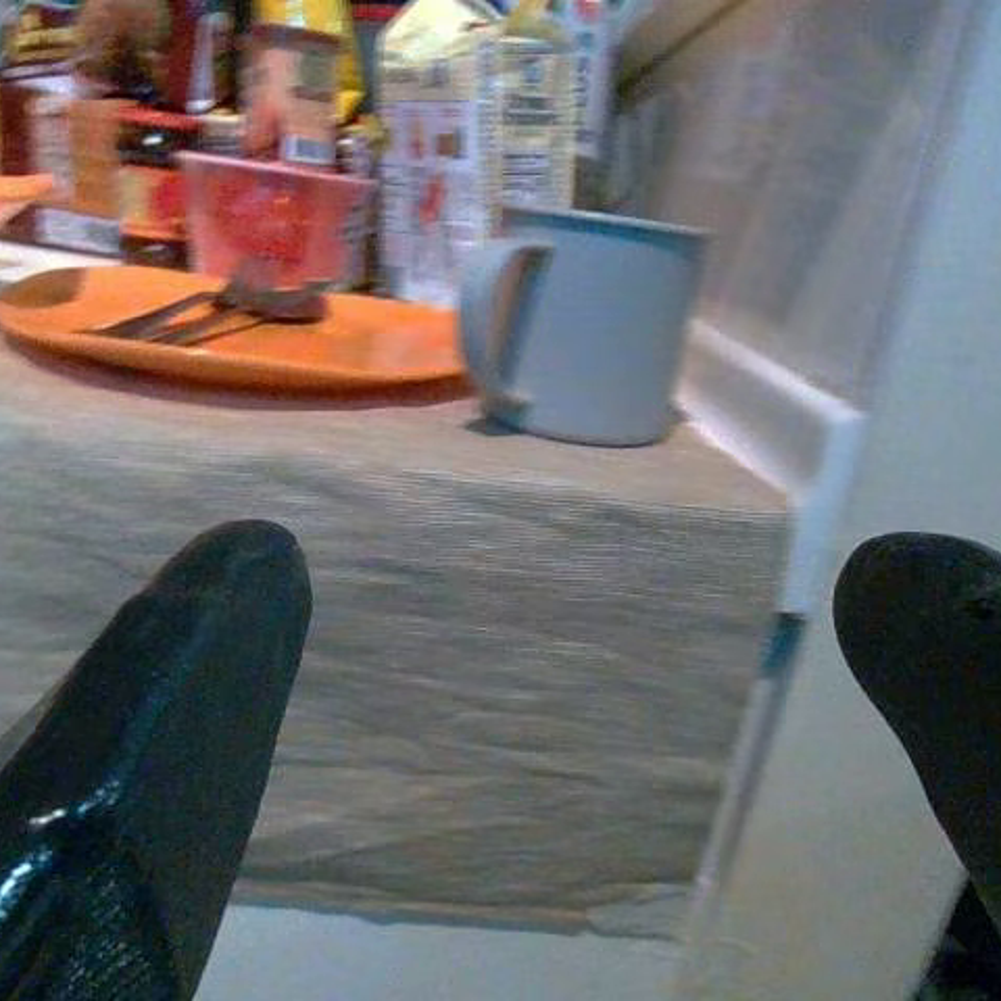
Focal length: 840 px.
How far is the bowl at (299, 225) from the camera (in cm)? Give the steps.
Real size ~ 11.1 cm
Edges: (187, 210), (364, 235)
Size in the image = sqrt((364 - 187)**2 + (235 - 210)**2) = 179 px
Distance = focal length * real size / size in the image = 840 * 11.1 / 179 = 52.1 cm
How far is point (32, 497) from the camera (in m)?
0.245
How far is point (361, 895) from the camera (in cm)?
31.9
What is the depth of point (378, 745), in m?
0.284
